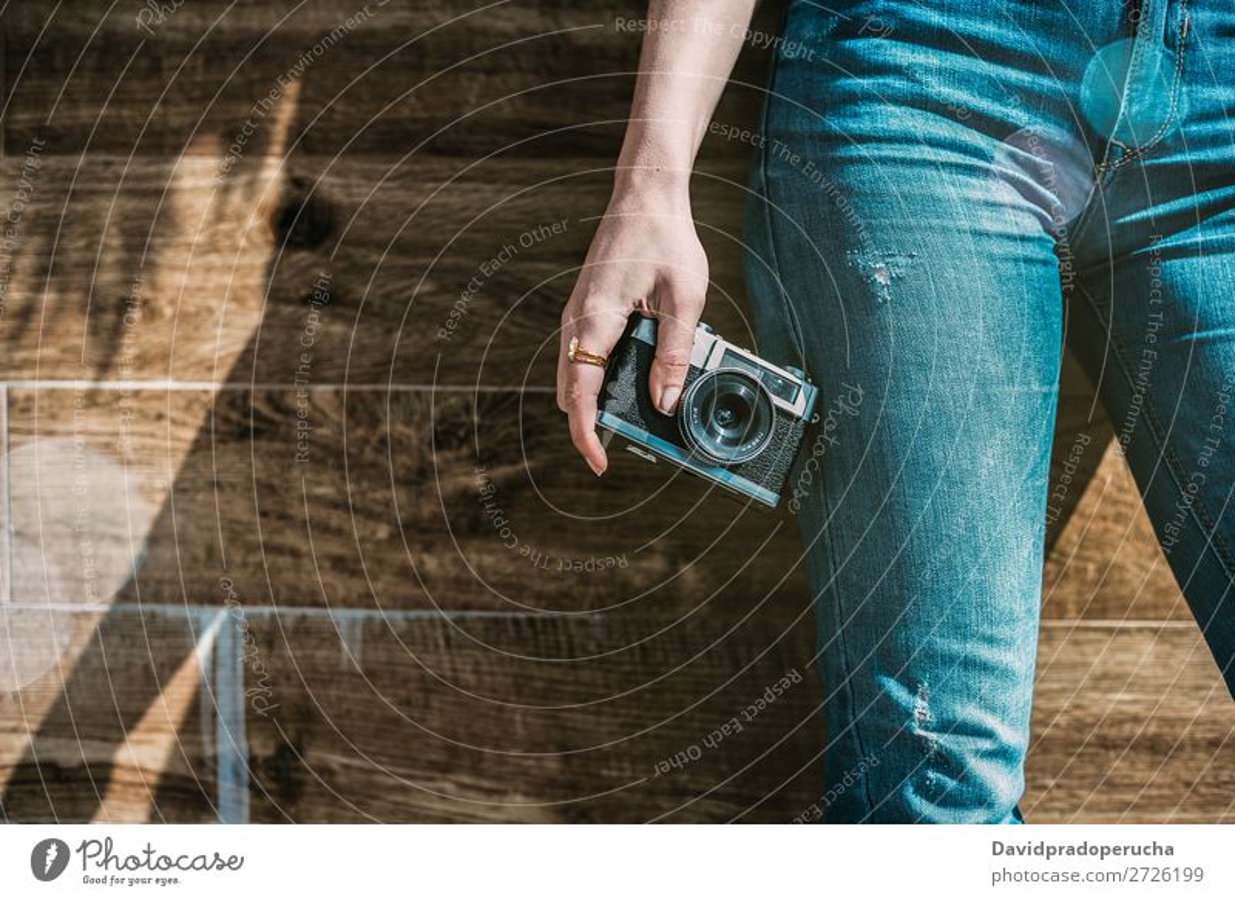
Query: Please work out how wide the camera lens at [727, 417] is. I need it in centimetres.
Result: 5.8 cm
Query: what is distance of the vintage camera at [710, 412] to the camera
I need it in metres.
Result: 0.718 m
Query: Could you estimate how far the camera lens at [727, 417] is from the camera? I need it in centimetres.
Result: 72.5 cm
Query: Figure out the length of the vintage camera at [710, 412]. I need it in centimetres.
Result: 12.7 cm
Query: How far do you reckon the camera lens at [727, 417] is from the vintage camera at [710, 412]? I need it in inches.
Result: 0.5 in
